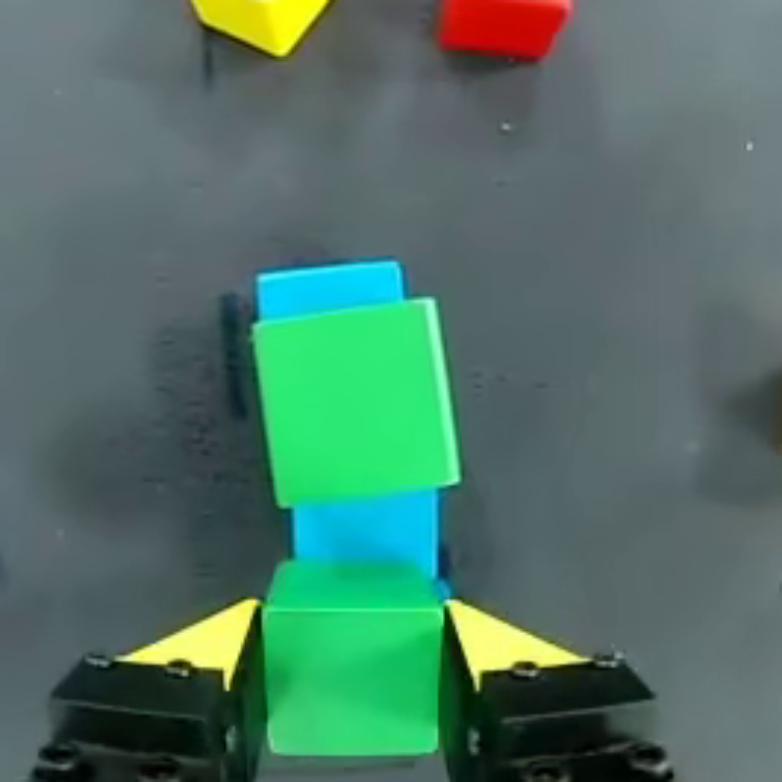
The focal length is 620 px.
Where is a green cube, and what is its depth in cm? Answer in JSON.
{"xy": [357, 383], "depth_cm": 9.7}
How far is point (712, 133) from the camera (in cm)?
15.3
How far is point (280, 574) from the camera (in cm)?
11.6
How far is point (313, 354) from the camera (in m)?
0.098
